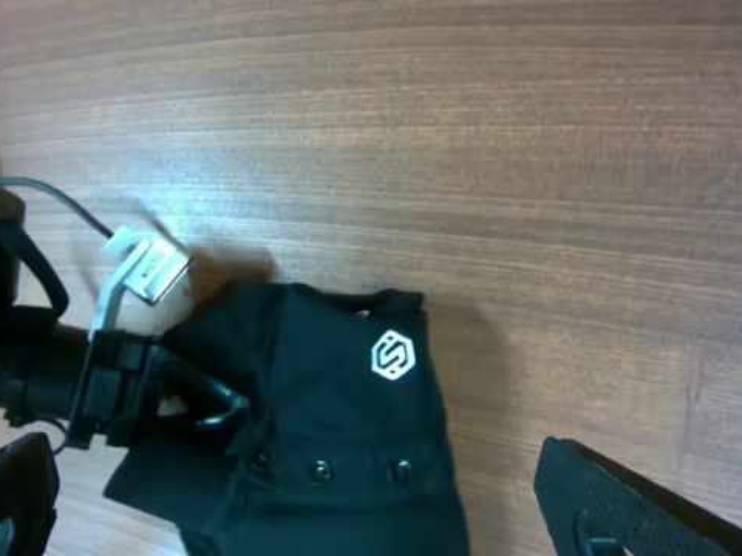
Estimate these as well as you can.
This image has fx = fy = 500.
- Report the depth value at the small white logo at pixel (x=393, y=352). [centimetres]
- ~26.3 cm
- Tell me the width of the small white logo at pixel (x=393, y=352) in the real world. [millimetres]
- ~23 mm
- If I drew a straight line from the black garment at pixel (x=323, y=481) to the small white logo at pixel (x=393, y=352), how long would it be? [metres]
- ~0.075 m
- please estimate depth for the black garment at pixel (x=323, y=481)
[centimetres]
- ~25.6 cm
